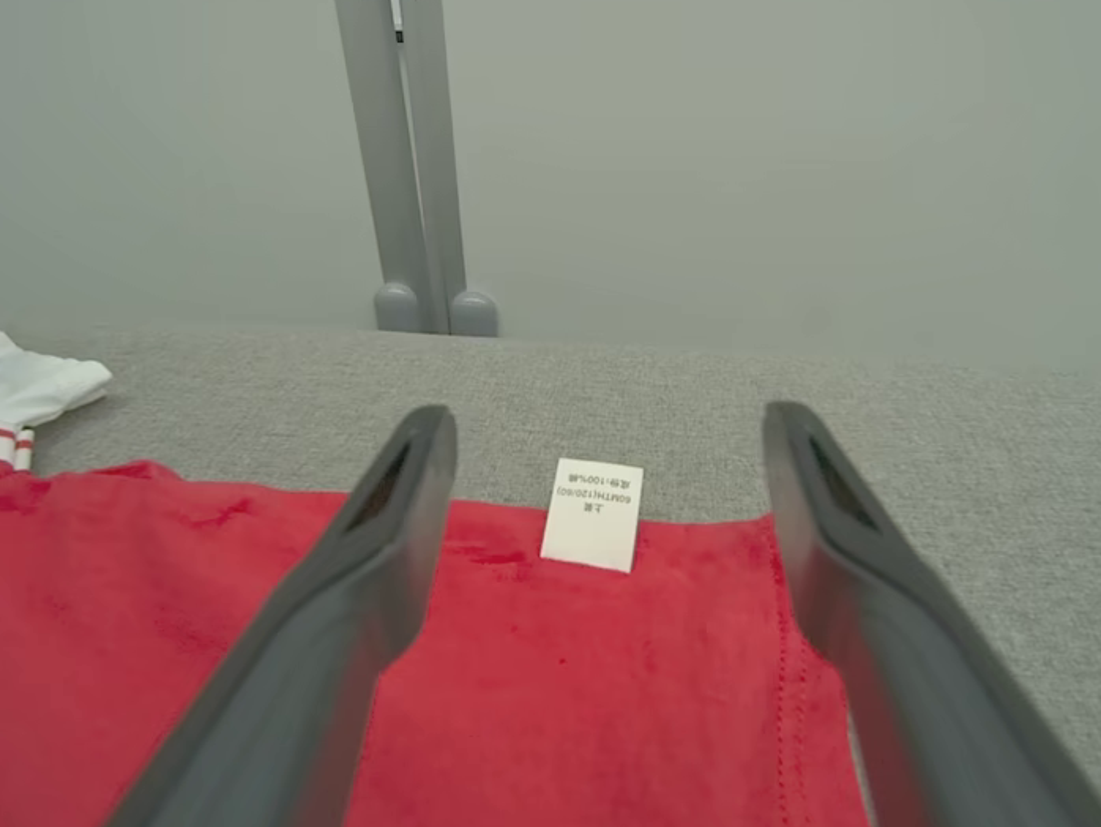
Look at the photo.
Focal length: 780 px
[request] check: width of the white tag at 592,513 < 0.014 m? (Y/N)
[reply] N
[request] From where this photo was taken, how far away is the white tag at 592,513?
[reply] 0.233 m
